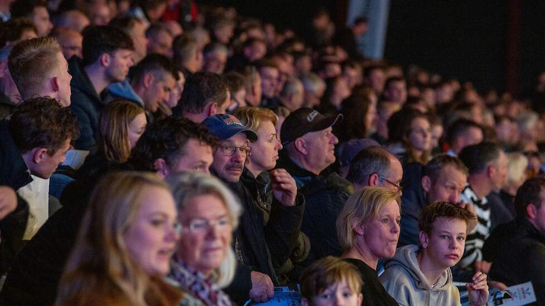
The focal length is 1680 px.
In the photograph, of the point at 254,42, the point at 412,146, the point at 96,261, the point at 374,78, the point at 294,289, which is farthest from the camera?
the point at 374,78

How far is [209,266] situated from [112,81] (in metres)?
5.89

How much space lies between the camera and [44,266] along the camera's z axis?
6016mm

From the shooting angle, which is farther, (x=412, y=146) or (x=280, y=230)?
(x=412, y=146)

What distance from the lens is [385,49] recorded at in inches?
1195

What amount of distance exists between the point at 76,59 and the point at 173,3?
9.46m

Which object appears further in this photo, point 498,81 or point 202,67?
point 498,81

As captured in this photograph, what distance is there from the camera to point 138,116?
8.81 m

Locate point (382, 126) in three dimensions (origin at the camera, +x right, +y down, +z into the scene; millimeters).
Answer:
(1006, -242, 15375)

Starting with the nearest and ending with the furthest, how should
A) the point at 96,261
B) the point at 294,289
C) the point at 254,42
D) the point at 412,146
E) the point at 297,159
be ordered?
the point at 96,261 < the point at 294,289 < the point at 297,159 < the point at 412,146 < the point at 254,42

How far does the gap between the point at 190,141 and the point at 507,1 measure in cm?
2717

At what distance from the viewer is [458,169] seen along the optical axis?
10789 mm

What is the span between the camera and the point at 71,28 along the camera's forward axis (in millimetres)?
13414

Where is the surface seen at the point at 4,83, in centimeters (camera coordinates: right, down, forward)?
(-140, -36, 875)

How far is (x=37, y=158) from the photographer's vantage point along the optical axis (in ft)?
22.2

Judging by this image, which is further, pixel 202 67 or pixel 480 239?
pixel 202 67

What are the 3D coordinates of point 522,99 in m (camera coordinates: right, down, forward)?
(4.43, -0.95, 29.73)

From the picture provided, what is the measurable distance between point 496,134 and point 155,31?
436 centimetres

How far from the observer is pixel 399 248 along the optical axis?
26.5 feet

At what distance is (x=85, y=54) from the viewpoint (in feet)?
35.0

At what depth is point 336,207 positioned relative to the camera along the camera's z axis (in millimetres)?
9180

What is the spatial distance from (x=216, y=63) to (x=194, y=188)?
30.2ft

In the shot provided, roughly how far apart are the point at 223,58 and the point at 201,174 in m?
9.27
